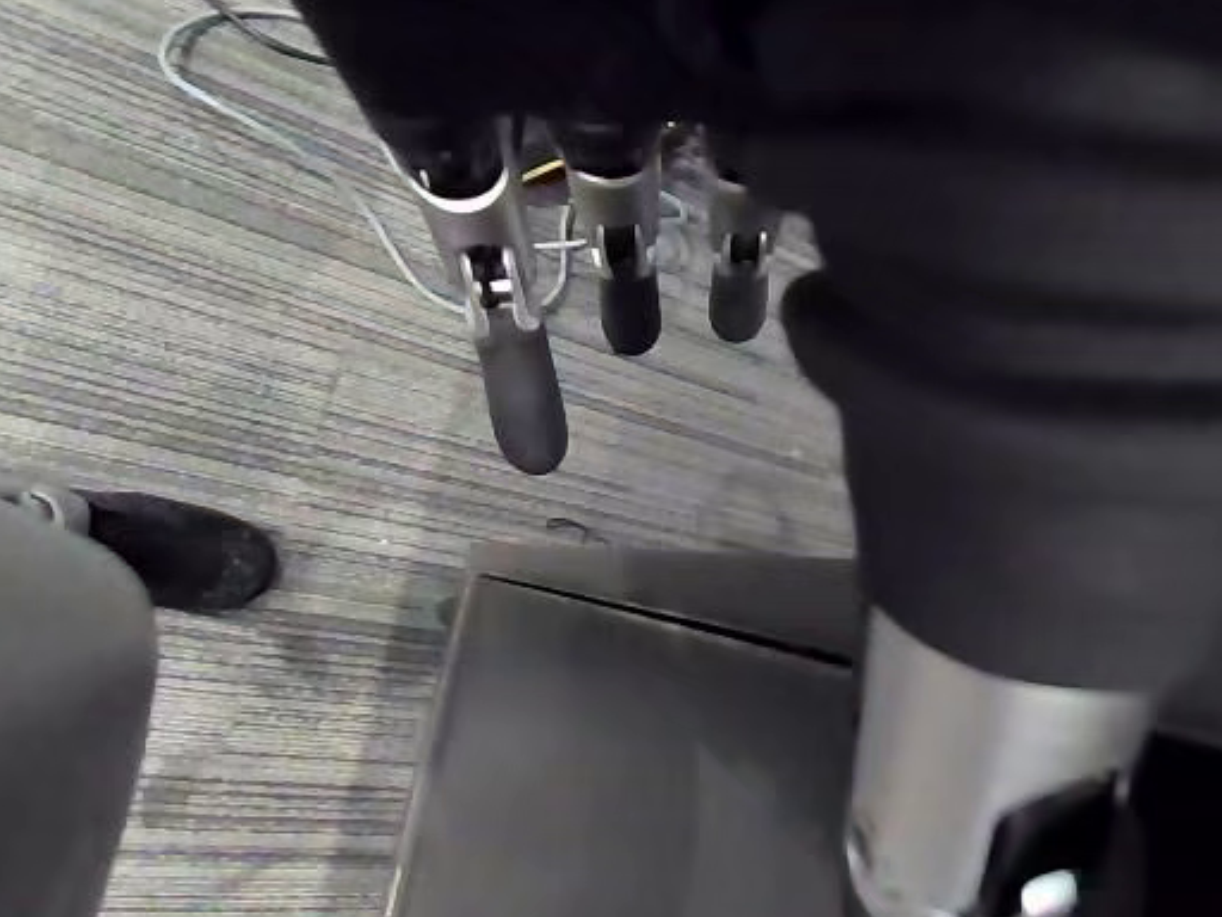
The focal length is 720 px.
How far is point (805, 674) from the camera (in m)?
0.14
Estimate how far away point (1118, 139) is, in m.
0.05
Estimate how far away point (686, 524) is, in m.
0.68
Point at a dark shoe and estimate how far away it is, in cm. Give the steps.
Pixel: (199, 562)
Opposite edges: (165, 604), (185, 504)
Span in the image = √((185 − 165)² + (604 − 504)²) = 102 px
Real span ≈ 6.6 cm
Distance = focal length × real span ÷ span in the image = 720 × 6.6 ÷ 102 = 46.6 cm
